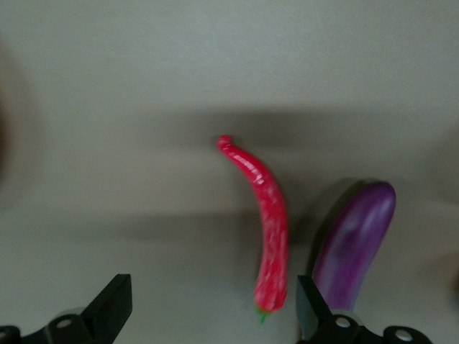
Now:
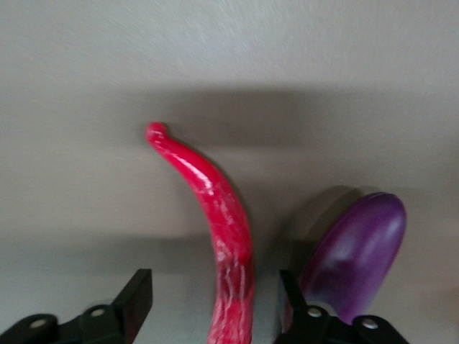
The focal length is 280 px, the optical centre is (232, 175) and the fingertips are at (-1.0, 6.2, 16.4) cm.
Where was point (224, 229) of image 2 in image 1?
[269, 207]
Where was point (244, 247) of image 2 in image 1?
[284, 218]
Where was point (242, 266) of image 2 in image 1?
[282, 233]
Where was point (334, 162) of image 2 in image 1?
[345, 160]
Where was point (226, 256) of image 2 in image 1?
[271, 226]
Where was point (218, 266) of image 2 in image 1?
[264, 233]
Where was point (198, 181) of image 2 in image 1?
[252, 174]
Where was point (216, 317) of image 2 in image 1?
[262, 271]
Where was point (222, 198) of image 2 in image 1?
[268, 186]
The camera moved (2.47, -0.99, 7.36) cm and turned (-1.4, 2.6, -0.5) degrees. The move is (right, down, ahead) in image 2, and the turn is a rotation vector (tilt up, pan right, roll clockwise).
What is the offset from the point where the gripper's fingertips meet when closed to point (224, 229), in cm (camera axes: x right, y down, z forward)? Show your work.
In image 1: (269, 207)
Lens distortion: small
With the camera's turn undone = (269, 207) rotated by (1.4, -2.6, 0.5) degrees = (256, 200)
Shift in x = 256 - 224 = 32 px
Pixels from centre = 256 - 232 = 24 px
Depth = (focal length × move right - pixels from centre × move ahead) / shift = (280 × 2.47 - 24 × 7.36) / 32 = (691.6 - 176.64) / 32 = 514.96 / 32 = 16.1 cm
Right of the camera = (x - centre x) × depth / focal length = (224 - 232) × 16.1 / 280 = -0.5 cm
Down from the camera = (y - centre y) × depth / focal length = (229 - 175) × 16.1 / 280 = 3.1 cm
From the fingertips = (right, down, depth) - fingertips = (-0.5, 3.1, 16.1) - (-1.0, 6.2, 16.4) = (0.5, -3.1, -0.3) cm
Would closing now pinch that exact spot? no
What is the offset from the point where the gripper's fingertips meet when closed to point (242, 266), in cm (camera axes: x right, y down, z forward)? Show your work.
In image 1: (282, 233)
Lens distortion: small
With the camera's turn undone = (282, 233) rotated by (1.4, -2.6, 0.5) degrees = (268, 226)
Shift in y = 226 - 266 = -40 px
Pixels from centre = 226 - 175 = 51 px
Depth = (focal length × move down - pixels from centre × move ahead) / shift = (280 × (-0.99) - 51 × 7.36) / (-40) = (-277.2 - 375.36) / (-40) = -652.56 / (-40) = 16.3 cm
Right of the camera = (x - centre x) × depth / focal length = (242 - 232) × 16.3 / 280 = 0.6 cm
Down from the camera = (y - centre y) × depth / focal length = (266 - 175) × 16.3 / 280 = 5.3 cm
From the fingertips = (right, down, depth) - fingertips = (0.6, 5.3, 16.3) - (-1.0, 6.2, 16.4) = (1.6, -0.9, -0.1) cm
Would closing now pinch that exact spot? yes
